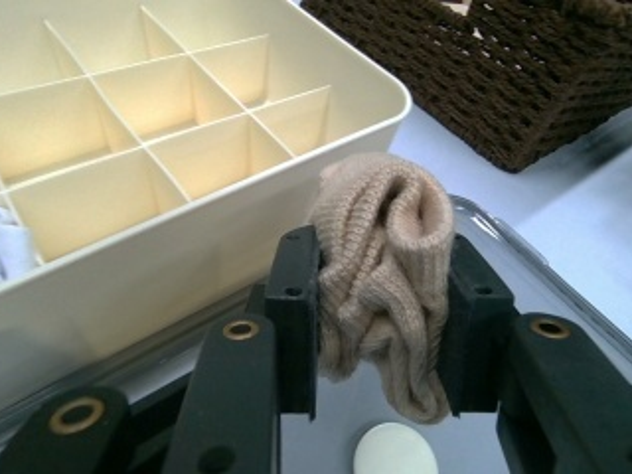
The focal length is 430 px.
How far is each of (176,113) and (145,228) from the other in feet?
0.519

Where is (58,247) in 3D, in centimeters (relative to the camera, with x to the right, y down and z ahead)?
(-12.1, 0.5, 20.4)

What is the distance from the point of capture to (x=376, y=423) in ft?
0.607

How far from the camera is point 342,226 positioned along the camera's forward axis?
0.305 feet

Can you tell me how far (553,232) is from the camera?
0.277 m

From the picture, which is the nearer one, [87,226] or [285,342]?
[285,342]

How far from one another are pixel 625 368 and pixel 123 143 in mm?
286

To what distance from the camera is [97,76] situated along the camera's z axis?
0.225 m

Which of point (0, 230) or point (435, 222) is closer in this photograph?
point (435, 222)

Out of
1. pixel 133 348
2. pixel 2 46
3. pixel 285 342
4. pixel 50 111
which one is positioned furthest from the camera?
pixel 2 46

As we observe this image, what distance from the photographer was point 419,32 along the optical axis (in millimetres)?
315

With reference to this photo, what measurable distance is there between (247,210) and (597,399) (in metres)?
0.136

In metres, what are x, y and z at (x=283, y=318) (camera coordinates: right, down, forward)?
(-0.005, 0.014, 0.073)

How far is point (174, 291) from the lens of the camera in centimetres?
17.8

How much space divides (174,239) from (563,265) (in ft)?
0.757

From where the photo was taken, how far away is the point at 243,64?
27.9 cm

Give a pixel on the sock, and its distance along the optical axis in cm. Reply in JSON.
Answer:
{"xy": [384, 202], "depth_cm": 9.6}

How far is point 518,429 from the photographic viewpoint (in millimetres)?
67
